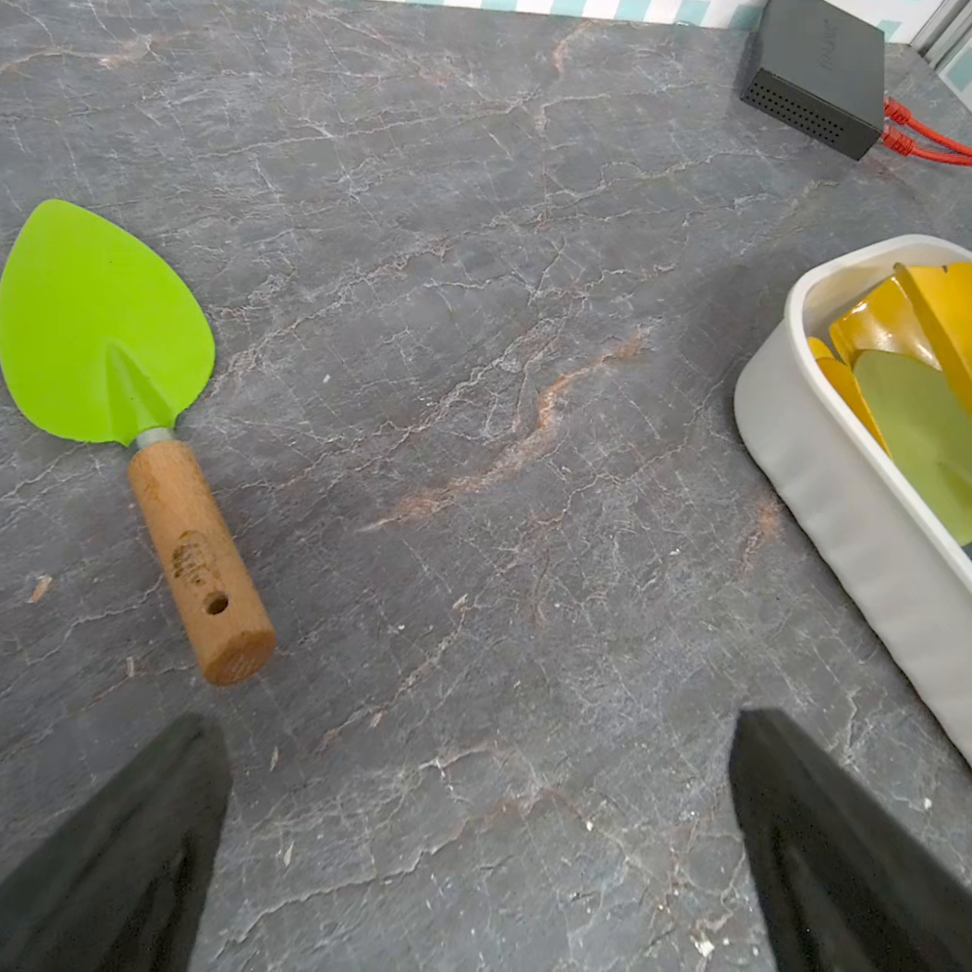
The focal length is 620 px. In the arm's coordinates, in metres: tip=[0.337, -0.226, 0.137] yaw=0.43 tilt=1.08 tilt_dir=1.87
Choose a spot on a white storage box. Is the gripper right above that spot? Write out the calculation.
White storage box: pixel (865, 515)
Spot straight below the gripper: (377, 798)
Offset right in the picture: about 0.181 m
Offset up in the picture: about 0.090 m
Picture right, in the arm's axes = (cos(yaw), sin(yaw)) = (cos(0.43), sin(0.43)) = (0.909, 0.417)
Picture up, in the arm's axes = (-sin(yaw), cos(yaw)) = (-0.417, 0.909)
Move = offset right * picture right + offset up * picture up = 0.181 * (0.909, 0.417) + 0.090 * (-0.417, 0.909) = (0.127, 0.157) m
Goal = tip + move = (0.337, -0.226) + (0.127, 0.157) = (0.464, -0.069) m
Distance to move = sqrt(0.127^2 + 0.157^2) = 0.202 m
Lined up (within 0.02 m)? 0.202 >= 0.02, so no
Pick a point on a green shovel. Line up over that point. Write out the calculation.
Green shovel: pixel (106, 341)
Spot straight below the gripper: (377, 798)
Offset right in the picture: about -0.121 m
Offset up in the picture: about 0.144 m
Picture right, in the arm's axes = (cos(yaw), sin(yaw)) = (cos(0.43), sin(0.43)) = (0.909, 0.417)
Picture up, in the arm's axes = (-sin(yaw), cos(yaw)) = (-0.417, 0.909)
Move = offset right * picture right + offset up * picture up = -0.121 * (0.909, 0.417) + 0.144 * (-0.417, 0.909) = (-0.170, 0.080) m
Goal = tip + move = (0.337, -0.226) + (-0.170, 0.080) = (0.167, -0.146) m
Distance to move = sqrt((-0.170)^2 + 0.080^2) = 0.188 m
Lined up before moving (within 0.02 m)? 0.188 >= 0.02, so no
